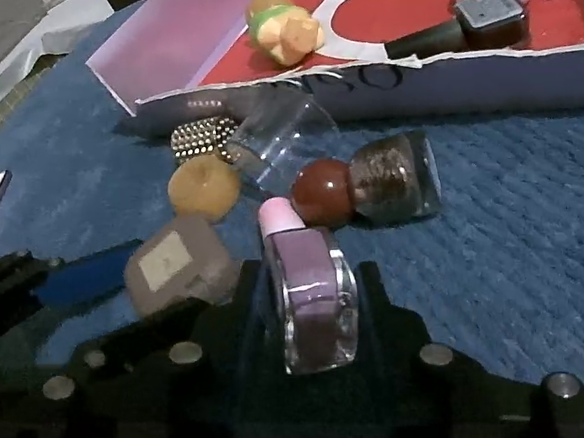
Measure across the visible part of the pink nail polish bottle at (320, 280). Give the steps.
Actual size ≈ 2.2 cm
Edge pixels: (273, 289), (353, 274)
Size in pixels = √((353 - 273)² + (289 - 274)²) = 81 px
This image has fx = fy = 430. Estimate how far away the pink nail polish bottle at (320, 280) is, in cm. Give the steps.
Depth = focal length × actual size / size in pixels = 430 × 2.2 / 81 = 11.7 cm
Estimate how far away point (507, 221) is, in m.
0.139
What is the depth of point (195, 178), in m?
0.199
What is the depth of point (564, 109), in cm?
15.8
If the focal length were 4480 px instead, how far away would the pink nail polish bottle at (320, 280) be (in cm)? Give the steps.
Depth = focal length × actual size / size in pixels = 4480 × 2.2 / 81 = 121.7 cm
